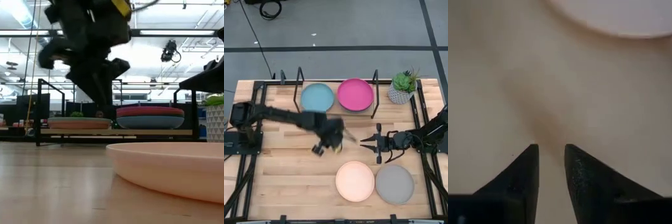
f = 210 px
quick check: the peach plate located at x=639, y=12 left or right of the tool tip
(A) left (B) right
(B) right

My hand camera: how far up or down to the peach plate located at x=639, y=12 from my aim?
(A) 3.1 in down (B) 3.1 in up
(B) 3.1 in up

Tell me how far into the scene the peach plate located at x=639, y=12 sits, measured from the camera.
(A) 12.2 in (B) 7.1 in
(B) 7.1 in

